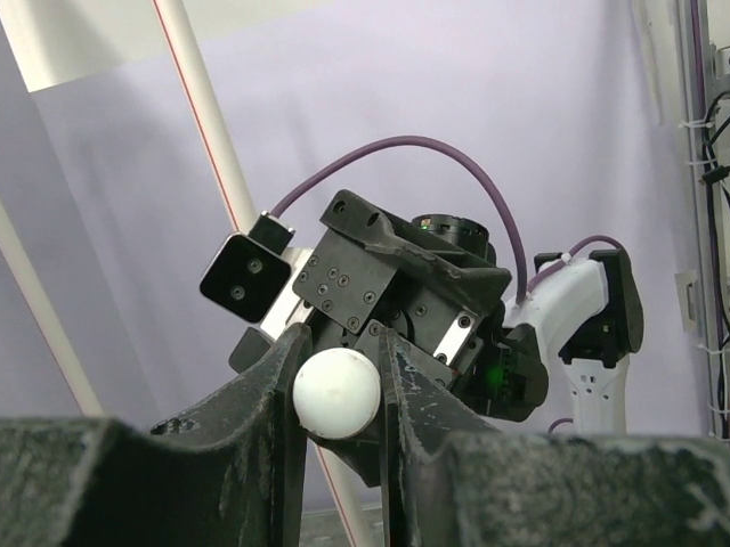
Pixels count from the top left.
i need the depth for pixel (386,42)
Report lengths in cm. 79.7 cm
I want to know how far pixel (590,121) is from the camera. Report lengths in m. 0.791 m
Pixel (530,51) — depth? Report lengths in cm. 78.1 cm
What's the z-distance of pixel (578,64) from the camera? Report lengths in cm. 77.9 cm
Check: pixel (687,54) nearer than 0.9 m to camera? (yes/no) Yes
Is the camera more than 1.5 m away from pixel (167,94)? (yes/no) No
